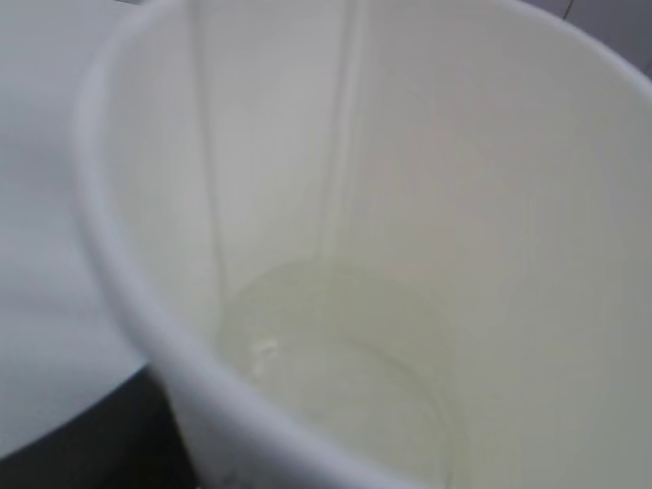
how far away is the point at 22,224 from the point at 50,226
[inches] 0.4 in
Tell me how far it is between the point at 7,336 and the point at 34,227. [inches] 2.3 in
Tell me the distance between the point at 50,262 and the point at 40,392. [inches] 2.4 in
